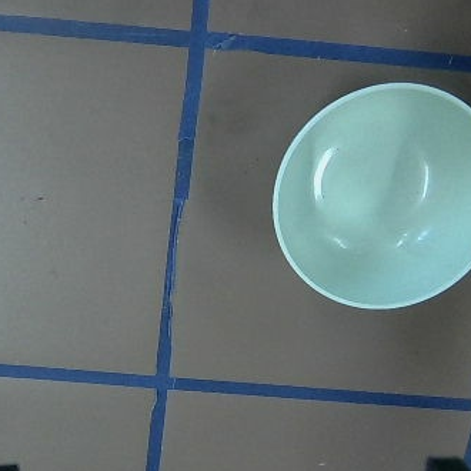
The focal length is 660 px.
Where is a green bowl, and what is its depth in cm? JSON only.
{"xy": [387, 201], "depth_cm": 44.0}
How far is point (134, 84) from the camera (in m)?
0.421
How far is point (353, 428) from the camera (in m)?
0.496
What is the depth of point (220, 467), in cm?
50.5
